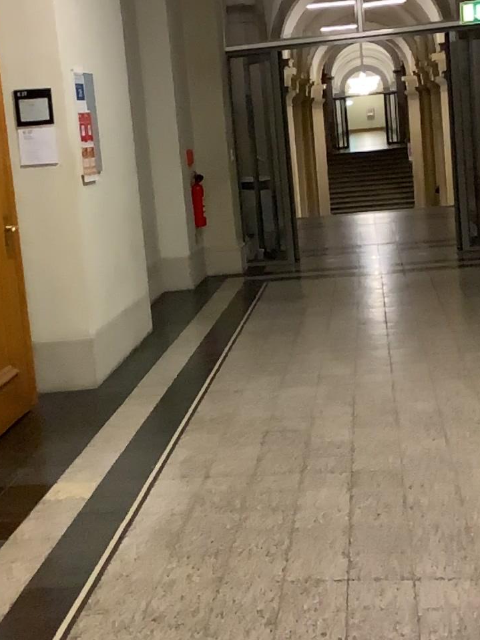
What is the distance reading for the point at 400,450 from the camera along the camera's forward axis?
452 cm

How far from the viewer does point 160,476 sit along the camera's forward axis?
4.46 m

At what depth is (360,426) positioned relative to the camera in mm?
4910

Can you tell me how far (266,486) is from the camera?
4245 millimetres
